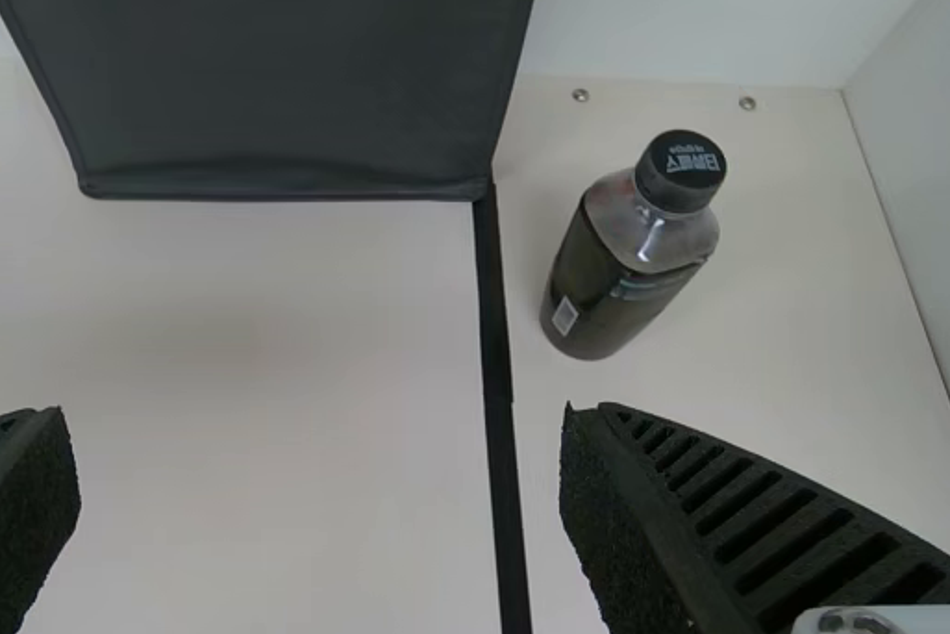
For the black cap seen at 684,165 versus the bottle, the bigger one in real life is the bottle.
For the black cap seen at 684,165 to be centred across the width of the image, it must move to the left.
